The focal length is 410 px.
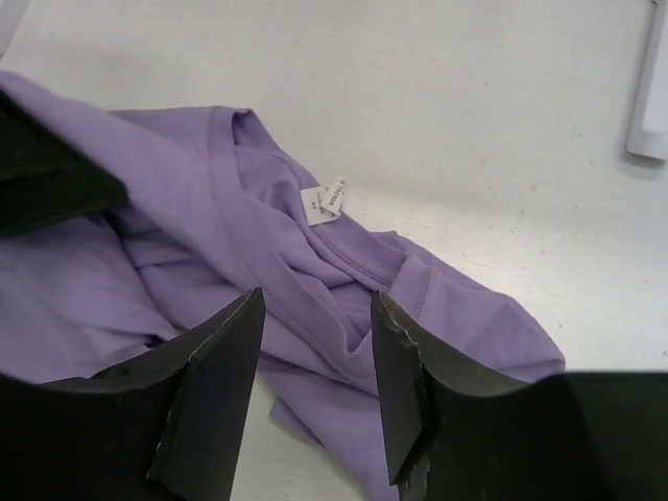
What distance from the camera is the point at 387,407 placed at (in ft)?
0.373

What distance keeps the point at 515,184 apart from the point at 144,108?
294 mm

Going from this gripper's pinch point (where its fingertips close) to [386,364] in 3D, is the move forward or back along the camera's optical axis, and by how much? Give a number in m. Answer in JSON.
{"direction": "back", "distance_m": 0.033}

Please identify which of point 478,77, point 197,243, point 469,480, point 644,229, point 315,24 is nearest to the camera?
point 469,480

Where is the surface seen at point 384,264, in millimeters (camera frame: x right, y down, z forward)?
(32, 5, 264)

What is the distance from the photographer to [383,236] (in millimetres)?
272

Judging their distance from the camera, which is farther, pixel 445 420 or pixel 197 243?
pixel 197 243

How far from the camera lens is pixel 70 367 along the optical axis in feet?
0.683

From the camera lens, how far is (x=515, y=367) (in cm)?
22.2

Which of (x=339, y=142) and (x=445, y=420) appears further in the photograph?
(x=339, y=142)

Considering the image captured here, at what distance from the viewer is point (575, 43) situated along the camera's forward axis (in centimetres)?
32.5

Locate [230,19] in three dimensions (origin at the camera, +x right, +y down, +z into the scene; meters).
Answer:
(-0.090, -0.206, 0.351)

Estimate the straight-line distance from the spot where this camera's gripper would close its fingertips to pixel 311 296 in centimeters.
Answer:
8.9

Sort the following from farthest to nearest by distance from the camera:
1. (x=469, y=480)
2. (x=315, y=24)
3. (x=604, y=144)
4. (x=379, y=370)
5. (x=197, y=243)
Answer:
(x=315, y=24) > (x=604, y=144) > (x=197, y=243) > (x=379, y=370) > (x=469, y=480)

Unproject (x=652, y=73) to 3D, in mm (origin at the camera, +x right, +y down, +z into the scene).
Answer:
(231, -133, 293)

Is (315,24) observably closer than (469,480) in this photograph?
No

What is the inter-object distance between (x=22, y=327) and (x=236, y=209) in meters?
0.127

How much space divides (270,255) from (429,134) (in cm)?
15.7

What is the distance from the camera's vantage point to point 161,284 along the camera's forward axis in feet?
0.815

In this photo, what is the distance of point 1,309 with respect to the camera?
21.1 cm

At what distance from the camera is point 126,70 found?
0.341m

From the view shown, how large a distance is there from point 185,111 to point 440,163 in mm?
190

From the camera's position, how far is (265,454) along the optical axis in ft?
0.809

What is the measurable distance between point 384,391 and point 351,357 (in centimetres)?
10.5

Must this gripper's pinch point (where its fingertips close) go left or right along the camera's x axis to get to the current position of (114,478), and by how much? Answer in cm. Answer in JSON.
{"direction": "left", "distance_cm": 2.3}

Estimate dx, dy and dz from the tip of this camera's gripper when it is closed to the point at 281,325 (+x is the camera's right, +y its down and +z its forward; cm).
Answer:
(-2.4, 2.3, 8.6)

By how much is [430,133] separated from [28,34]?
0.360 meters
